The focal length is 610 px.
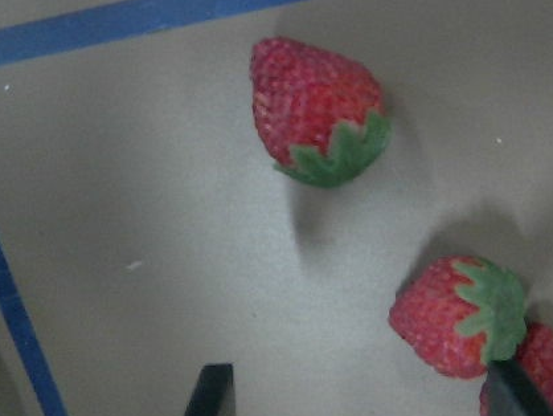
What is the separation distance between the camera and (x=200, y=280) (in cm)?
19.5

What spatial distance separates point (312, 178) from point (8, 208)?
4.16 inches

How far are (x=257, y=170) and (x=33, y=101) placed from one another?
6.9cm

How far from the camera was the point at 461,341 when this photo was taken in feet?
0.49

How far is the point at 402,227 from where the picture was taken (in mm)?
173

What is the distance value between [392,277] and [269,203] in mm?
42

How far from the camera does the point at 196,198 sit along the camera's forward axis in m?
0.18

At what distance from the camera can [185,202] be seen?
186 mm

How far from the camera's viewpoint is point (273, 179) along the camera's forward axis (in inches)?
6.94

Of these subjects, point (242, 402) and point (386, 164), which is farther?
point (242, 402)

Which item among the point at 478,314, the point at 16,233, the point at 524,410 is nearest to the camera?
the point at 524,410

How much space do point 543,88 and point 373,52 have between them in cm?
4.4

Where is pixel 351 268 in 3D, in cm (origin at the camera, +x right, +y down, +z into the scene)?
(2.2, 1.8, 18.2)

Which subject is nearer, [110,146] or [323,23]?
[323,23]

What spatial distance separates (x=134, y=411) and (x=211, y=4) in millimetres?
143

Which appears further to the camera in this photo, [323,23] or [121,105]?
[121,105]

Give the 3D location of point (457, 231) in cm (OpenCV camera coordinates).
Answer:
(5.1, 0.6, 17.0)

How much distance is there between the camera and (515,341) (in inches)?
6.17

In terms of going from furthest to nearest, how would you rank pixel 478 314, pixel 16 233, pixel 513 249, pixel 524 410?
pixel 16 233
pixel 513 249
pixel 478 314
pixel 524 410

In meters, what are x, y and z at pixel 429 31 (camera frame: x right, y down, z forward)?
(0.038, -0.044, 0.150)

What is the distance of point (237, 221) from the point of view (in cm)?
18.4

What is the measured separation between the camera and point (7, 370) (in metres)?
0.23

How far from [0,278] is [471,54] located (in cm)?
16.5
